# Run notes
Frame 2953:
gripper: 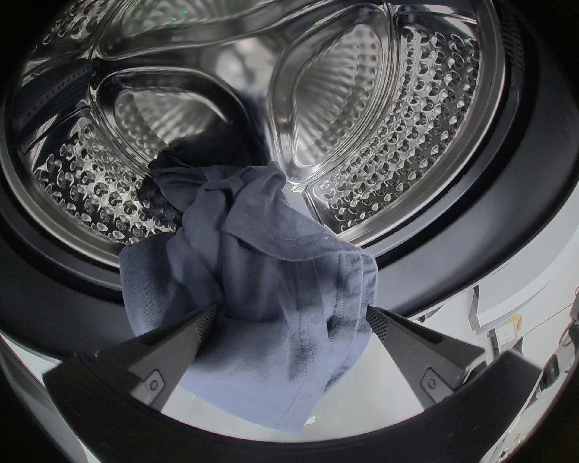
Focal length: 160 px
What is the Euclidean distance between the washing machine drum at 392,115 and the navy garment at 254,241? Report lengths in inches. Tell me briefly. About 12.4 inches, straight-line.
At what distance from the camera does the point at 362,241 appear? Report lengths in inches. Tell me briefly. Depth: 5.6 inches.
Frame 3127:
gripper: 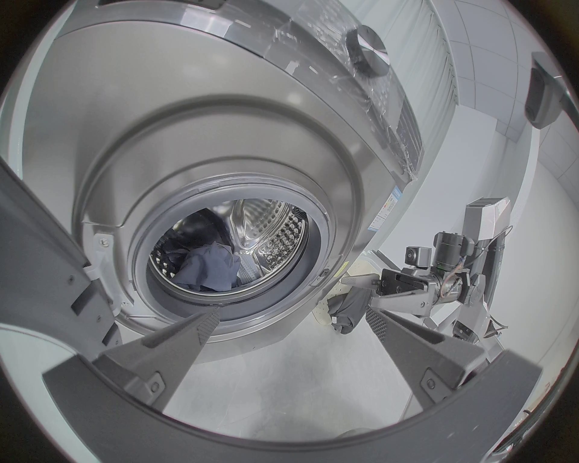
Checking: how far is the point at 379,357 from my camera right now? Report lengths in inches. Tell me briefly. Roughly 27.4 inches from the viewpoint.
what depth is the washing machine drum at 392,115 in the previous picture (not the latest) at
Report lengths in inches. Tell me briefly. 8.2 inches from the camera.
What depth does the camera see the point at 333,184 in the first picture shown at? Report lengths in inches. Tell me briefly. About 12.2 inches.
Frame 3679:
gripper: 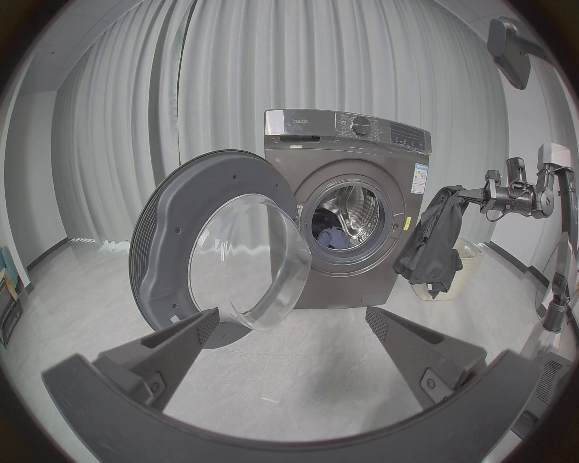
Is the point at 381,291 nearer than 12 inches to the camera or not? no
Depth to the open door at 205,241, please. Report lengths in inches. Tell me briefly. 9.1 inches.
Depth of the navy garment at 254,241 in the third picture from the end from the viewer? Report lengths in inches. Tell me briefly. Looks like 4.6 inches.
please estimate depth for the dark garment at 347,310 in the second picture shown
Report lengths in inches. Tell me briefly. Close to 24.8 inches.
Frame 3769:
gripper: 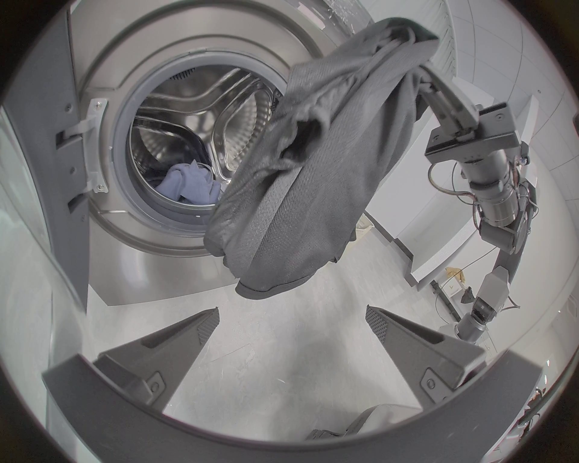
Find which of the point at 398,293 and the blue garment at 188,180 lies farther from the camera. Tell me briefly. The point at 398,293, by depth.
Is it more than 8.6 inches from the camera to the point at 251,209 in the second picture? yes
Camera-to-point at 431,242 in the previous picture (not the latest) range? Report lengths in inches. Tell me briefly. 12.7 inches, roughly.
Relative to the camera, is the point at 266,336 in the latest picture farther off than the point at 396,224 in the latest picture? no
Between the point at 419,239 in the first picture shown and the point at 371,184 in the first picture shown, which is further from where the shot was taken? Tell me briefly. Probably the point at 371,184 in the first picture shown.
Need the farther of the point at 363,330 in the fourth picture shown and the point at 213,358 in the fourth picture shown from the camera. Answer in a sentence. The point at 363,330 in the fourth picture shown sits farther back.
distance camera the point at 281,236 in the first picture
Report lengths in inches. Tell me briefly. About 4.8 inches from the camera.
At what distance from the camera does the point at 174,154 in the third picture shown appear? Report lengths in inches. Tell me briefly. Roughly 35.2 inches from the viewpoint.
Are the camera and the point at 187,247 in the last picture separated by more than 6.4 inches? yes
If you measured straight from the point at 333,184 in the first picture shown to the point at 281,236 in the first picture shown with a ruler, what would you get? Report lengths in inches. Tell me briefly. Just about 9.3 inches.
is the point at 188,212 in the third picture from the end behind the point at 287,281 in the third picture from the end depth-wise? no
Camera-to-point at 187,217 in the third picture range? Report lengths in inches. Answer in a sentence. It's about 7.8 inches away.
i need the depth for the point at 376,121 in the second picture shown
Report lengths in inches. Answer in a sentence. Its depth is about 6.1 inches.
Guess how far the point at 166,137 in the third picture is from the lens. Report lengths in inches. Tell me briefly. Close to 32.8 inches.
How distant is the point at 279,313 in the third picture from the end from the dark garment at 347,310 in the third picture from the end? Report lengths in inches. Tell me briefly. Looks like 16.0 inches.
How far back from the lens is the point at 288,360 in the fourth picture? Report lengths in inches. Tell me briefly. 17.9 inches from the camera.
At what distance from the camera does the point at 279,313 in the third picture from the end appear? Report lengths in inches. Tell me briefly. Maybe 14.8 inches.
